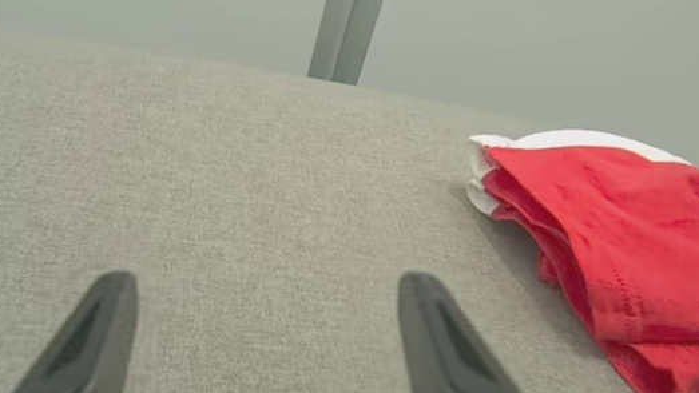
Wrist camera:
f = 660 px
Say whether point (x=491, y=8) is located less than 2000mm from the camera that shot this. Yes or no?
yes

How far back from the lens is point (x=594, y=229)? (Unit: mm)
approximately 302mm

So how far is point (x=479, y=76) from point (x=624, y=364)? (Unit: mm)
approximately 650mm

